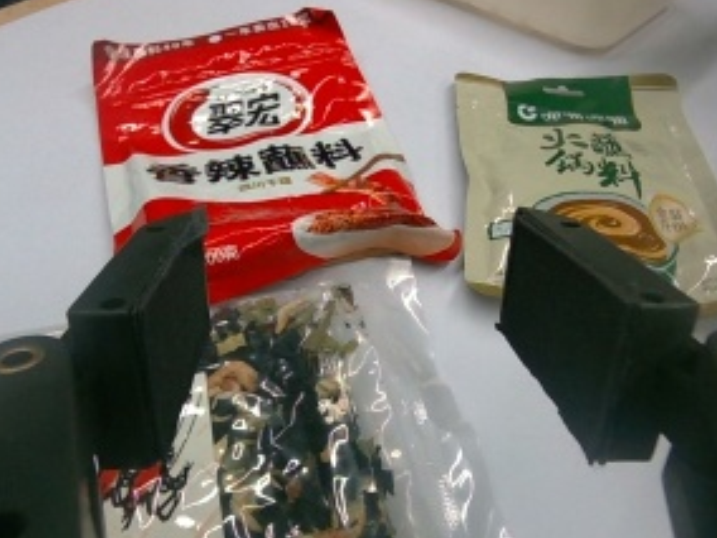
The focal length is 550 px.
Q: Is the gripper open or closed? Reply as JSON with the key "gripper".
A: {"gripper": "open"}
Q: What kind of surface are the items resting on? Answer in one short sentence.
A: They are resting on a plain white surface.
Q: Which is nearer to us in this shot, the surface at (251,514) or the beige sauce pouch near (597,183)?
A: The surface at (251,514)
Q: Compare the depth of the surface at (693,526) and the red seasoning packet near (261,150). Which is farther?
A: The red seasoning packet near (261,150)
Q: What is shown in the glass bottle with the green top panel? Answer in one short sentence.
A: The item with the green top panel is a pouch, not a glass bottle, and it shows a bowl of brown sauce.
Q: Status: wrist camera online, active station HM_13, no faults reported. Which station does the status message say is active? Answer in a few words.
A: Station HM_13
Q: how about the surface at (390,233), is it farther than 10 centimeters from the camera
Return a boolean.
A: True
